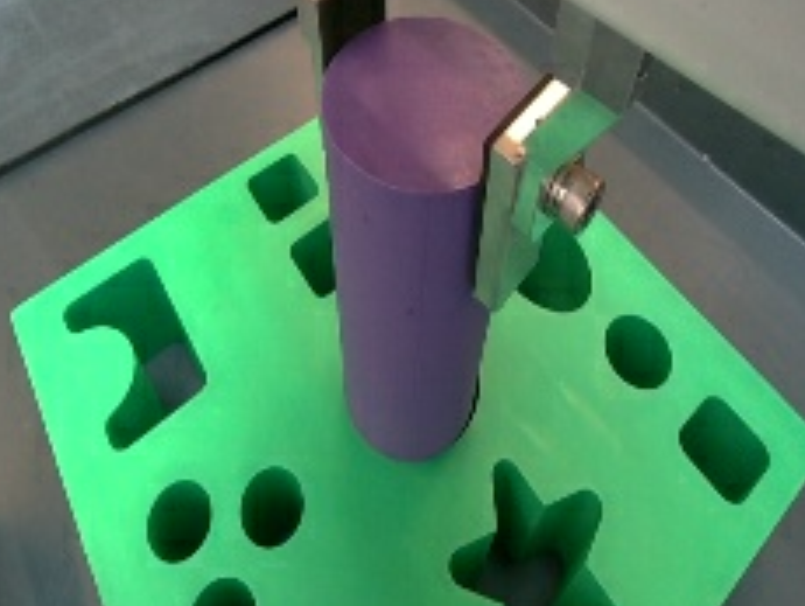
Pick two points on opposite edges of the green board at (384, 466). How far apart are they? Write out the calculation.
Actual span ≈ 24.5 cm
Edge pixels: (93, 561), (732, 353)
Apparent span = √((732 - 93)² + (561 - 353)²) = 672 px
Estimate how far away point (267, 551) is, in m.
0.182
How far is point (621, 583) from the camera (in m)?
0.179
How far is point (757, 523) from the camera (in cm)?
18.8
